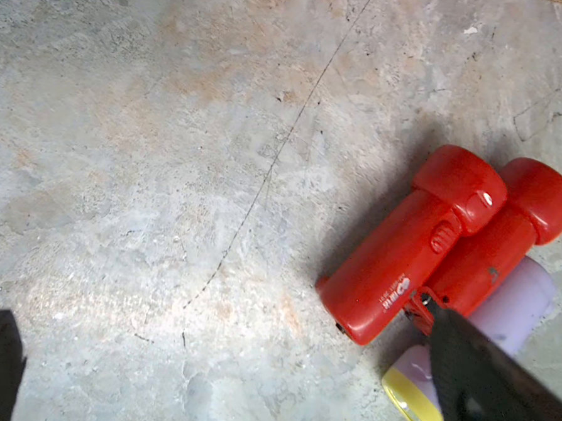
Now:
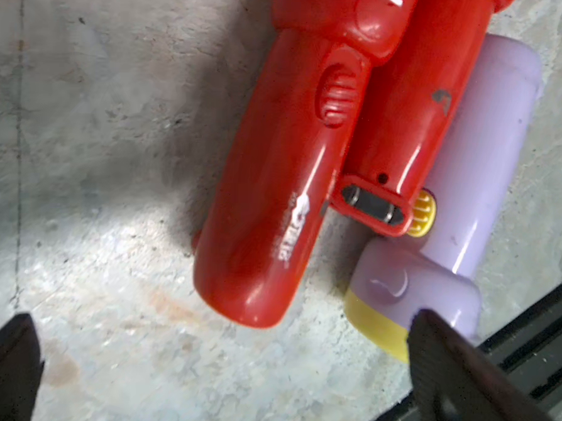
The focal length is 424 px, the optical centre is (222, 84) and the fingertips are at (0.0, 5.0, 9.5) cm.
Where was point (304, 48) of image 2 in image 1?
[431, 204]
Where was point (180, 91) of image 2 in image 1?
[348, 192]
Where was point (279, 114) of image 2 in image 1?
[405, 232]
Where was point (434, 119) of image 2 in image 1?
[484, 282]
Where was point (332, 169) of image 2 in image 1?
[424, 274]
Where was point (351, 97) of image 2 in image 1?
[449, 241]
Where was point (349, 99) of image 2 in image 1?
[447, 241]
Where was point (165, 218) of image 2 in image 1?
[310, 256]
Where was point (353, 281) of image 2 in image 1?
[395, 365]
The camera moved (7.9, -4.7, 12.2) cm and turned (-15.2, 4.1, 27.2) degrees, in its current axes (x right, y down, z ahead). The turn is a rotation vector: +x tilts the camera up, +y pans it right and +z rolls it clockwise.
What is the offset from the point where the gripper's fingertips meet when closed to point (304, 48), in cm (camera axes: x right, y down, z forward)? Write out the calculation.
In image 1: (431, 204)
Lens distortion: small
Without the rotation = (431, 204) rotated by (15.2, -4.1, -27.2) degrees = (398, -6)
Parallax in x = 398 - 304 = 94 px
Pixels from centre = 398 - 222 = 176 px
Depth = (focal length · move right - pixels from centre · move ahead) / parallax = (424 · 7.9 - 176 · 12.2) / 94 = (3349.6 - 2147.2) / 94 = 1202.4 / 94 = 12.8 cm
Right of the camera = (x - centre x) · depth / focal length = (304 - 222) · 12.8 / 424 = 2.5 cm
Down from the camera = (y - centre y) · depth / focal length = (48 - 84) · 12.8 / 424 = -1.1 cm
Offset = (right, down, depth) - fingertips = (2.5, -1.1, 12.8) - (0.0, 5.0, 9.5) = (2.5, -6.1, 3.3) cm
If I closed now, would that point be between the fingertips? no
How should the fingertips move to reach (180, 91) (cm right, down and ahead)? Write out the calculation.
In image 1: (348, 192)
Lens distortion: small
Without the rotation = (348, 192) rotated by (15.2, -4.1, -27.2) degrees = (323, 21)
Parallax in x = 323 - 180 = 143 px
Pixels from centre = 323 - 222 = 101 px
Depth = (focal length · move right - pixels from centre · move ahead) / parallax = (424 · 7.9 - 101 · 12.2) / 143 = (3349.6 - 1232.2) / 143 = 2117.4 / 143 = 14.8 cm
Right of the camera = (x - centre x) · depth / focal length = (180 - 222) · 14.8 / 424 = -1.5 cm
Down from the camera = (y - centre y) · depth / focal length = (91 - 84) · 14.8 / 424 = 0.2 cm
Offset = (right, down, depth) - fingertips = (-1.5, 0.2, 14.8) - (0.0, 5.0, 9.5) = (-1.5, -4.8, 5.3) cm
If I closed now, would that point be between the fingertips? no
